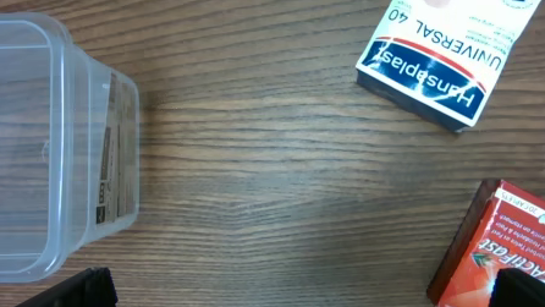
**Question:** do i go right to grab the red caplet box at [522, 234]?
**Answer:** Yes.

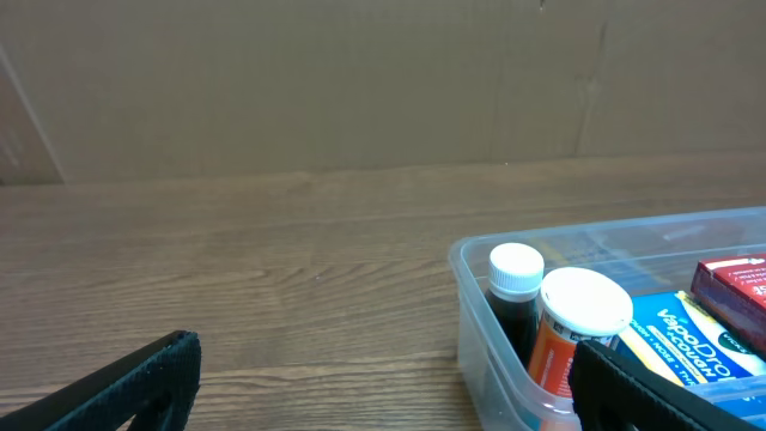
**Question:** do i go right to grab the white cap at [517, 265]?
**Answer:** Yes.

